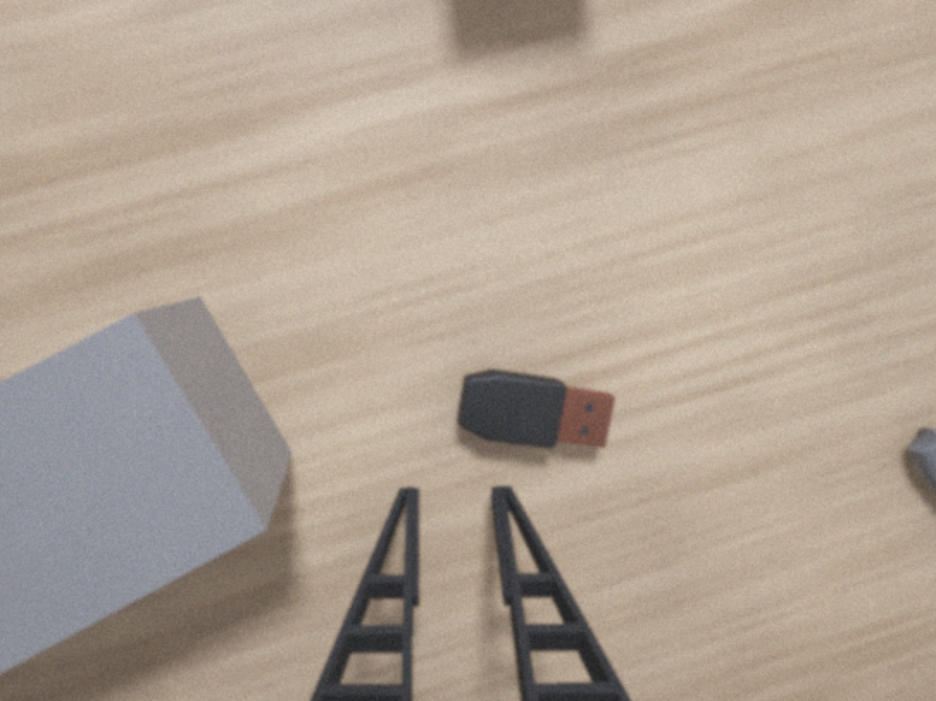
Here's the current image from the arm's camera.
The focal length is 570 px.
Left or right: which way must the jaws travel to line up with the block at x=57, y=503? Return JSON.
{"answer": "left"}

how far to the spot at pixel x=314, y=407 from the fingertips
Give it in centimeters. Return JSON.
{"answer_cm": 3.7}

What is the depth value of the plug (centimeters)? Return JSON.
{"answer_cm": 12.3}

